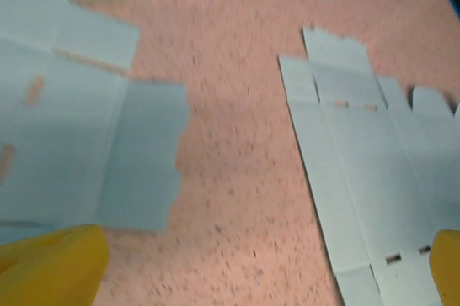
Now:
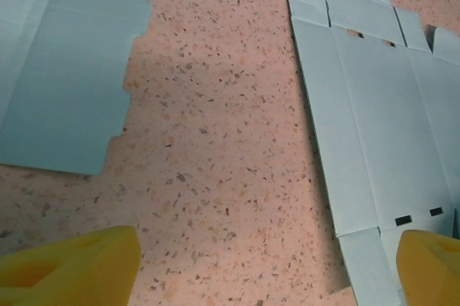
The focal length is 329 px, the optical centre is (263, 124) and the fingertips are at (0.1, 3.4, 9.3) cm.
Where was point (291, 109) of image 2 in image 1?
[296, 167]
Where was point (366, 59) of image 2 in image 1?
[352, 123]
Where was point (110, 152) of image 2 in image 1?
[169, 214]
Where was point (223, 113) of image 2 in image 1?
[245, 176]
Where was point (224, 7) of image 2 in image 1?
[238, 96]
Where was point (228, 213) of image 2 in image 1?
[255, 255]
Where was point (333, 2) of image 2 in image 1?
[321, 81]
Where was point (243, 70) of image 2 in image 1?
[257, 141]
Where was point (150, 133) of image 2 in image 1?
[193, 197]
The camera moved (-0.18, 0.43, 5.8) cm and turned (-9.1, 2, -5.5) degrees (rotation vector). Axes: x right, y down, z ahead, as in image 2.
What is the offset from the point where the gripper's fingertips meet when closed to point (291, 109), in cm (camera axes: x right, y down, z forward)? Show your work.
Same point in image 1: (296, 167)
Lens distortion: small
Without the rotation = (296, 167) rotated by (9.1, -2, 5.5) degrees = (282, 117)
Disparity in x = 282 − 291 = -9 px, too small to triangulate
Depth ≈ 20.6 cm
Right of the camera = (x − centre x) × depth ÷ focal length = (291 − 263) × 20.6 ÷ 329 = 1.8 cm
Down from the camera = (y − centre y) × depth ÷ focal length = (109 − 124) × 20.6 ÷ 329 = -0.9 cm
From the fingertips = (right, down, depth) − fingertips = (1.8, -0.9, 20.6) − (0.1, 3.4, 9.3) = (1.7, -4.3, 11.3) cm
Would closing now pinch that exact spot? no
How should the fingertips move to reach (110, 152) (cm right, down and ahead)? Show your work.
Same point in image 1: (169, 214)
Lens distortion: small
Without the rotation = (169, 214) rotated by (9.1, -2, 5.5) degrees = (154, 151)
Disparity in x = 154 − 110 = 44 px
Pixels from centre = 154 − 263 = -109 px
Depth = (focal length × move right − pixels from centre × move ahead) ÷ disparity = (329 × (-0.18) − (-109) × 5.8) ÷ 44 = (-59.22 − (-632.2)) ÷ 44 = 572.98 ÷ 44 = 13.0 cm
Right of the camera = (x − centre x) × depth ÷ focal length = (110 − 263) × 13.0 ÷ 329 = -6.0 cm
Down from the camera = (y − centre y) × depth ÷ focal length = (152 − 124) × 13.0 ÷ 329 = 1.1 cm
From the fingertips = (right, down, depth) − fingertips = (-6.0, 1.1, 13.0) − (0.1, 3.4, 9.3) = (-6.1, -2.3, 3.7) cm
Would closing now pinch that exact spot? no
